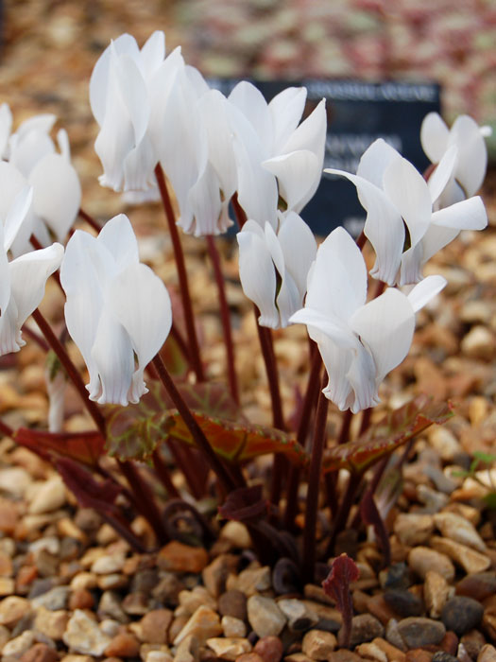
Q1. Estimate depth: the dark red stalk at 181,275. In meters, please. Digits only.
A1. 0.184

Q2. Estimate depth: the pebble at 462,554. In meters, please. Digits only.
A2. 0.186

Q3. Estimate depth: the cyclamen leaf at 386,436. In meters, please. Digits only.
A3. 0.173

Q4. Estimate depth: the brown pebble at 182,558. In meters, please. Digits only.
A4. 0.191

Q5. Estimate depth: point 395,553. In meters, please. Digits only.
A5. 0.188

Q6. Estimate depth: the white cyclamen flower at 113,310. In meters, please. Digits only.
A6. 0.142

